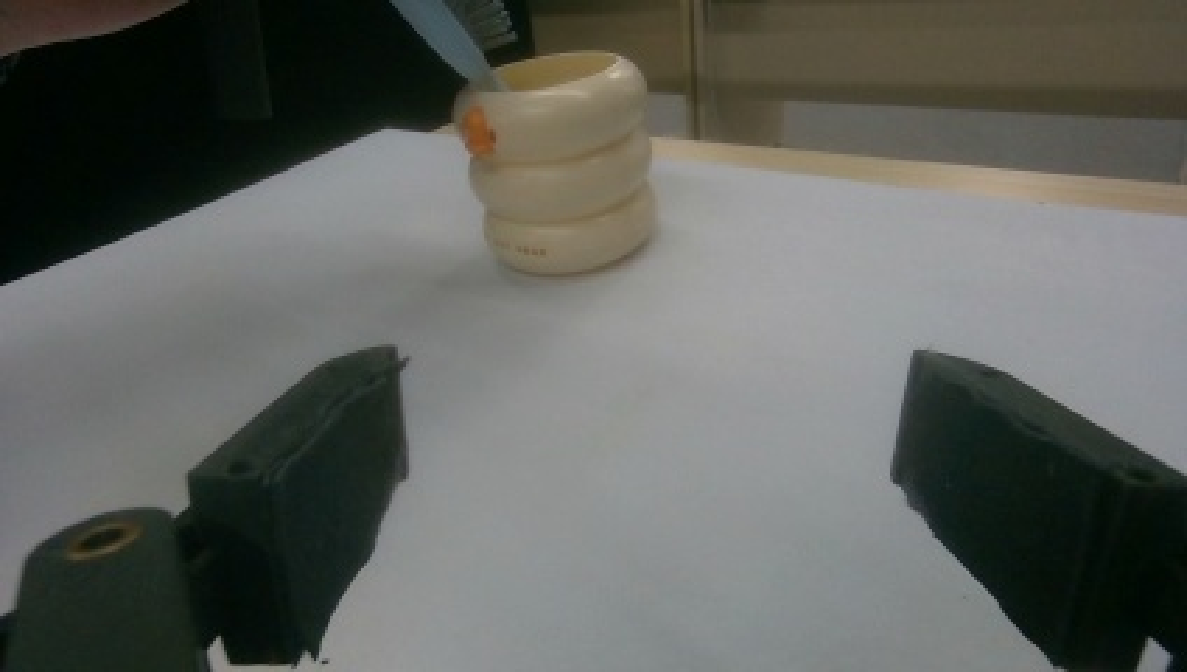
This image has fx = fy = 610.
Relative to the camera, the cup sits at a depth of 289 millimeters.
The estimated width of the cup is 97 millimeters.
